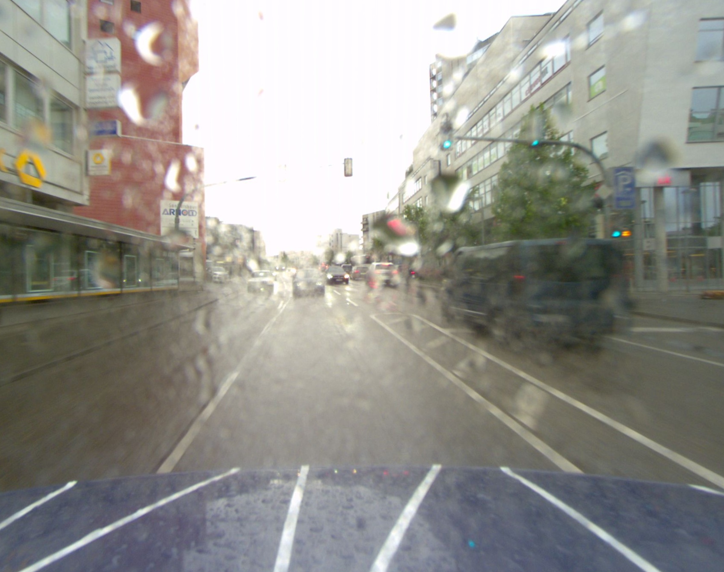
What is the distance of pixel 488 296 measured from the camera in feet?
25.8

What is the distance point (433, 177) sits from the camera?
209ft

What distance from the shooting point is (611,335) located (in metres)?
6.06

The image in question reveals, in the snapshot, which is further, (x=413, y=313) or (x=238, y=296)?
(x=238, y=296)

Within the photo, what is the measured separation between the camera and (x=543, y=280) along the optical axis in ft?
20.0

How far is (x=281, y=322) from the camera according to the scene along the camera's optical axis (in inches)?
446

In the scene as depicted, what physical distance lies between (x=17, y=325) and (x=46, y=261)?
6.30ft

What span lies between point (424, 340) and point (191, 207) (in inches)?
1082

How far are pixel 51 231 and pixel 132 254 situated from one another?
20.4ft

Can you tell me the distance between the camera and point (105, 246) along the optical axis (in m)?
13.4

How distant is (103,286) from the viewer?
14043mm

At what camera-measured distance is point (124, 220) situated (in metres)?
27.0

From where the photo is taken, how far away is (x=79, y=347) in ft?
25.0

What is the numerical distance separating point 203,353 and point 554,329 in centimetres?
616

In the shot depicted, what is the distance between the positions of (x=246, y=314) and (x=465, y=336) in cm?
785

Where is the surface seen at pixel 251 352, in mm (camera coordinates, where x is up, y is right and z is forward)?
(-1320, -2251, 7566)

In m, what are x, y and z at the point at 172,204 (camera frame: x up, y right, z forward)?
(6.54, -15.31, 29.18)

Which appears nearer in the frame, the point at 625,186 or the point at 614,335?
the point at 614,335

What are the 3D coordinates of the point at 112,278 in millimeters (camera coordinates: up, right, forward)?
(300, -10330, 14703)

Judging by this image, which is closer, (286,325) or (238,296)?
(286,325)

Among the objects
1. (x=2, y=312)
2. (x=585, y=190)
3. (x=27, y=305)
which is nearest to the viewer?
(x=2, y=312)

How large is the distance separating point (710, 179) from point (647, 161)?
587 cm

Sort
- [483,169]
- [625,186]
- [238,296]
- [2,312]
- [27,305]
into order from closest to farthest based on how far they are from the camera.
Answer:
[2,312] → [27,305] → [625,186] → [238,296] → [483,169]
